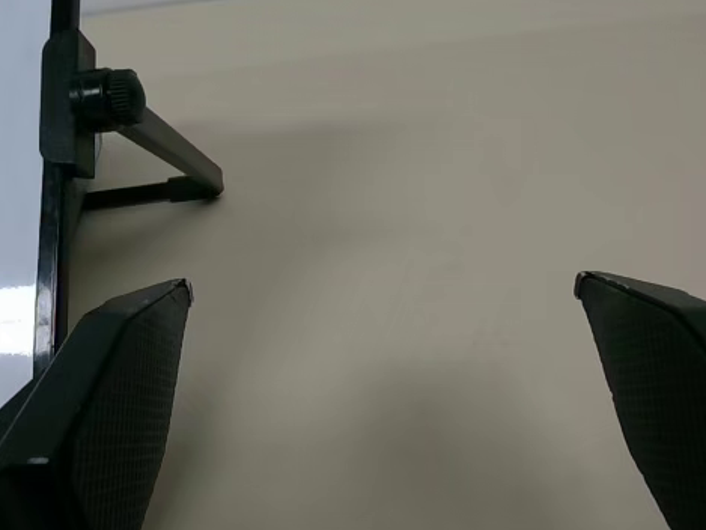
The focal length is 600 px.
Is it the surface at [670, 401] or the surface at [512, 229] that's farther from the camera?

surface at [512, 229]

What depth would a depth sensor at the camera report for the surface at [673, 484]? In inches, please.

3.1

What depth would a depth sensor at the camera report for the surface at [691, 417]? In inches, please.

2.9

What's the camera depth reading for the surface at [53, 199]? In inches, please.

5.0

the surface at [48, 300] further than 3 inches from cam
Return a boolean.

true

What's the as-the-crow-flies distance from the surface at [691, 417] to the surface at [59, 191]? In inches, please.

4.9

